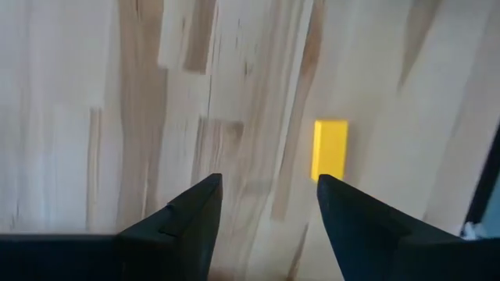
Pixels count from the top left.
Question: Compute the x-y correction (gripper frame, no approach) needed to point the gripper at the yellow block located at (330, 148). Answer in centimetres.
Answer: 6.6 to the right and 3.4 down

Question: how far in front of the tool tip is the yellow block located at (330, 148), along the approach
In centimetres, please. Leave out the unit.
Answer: 13.3

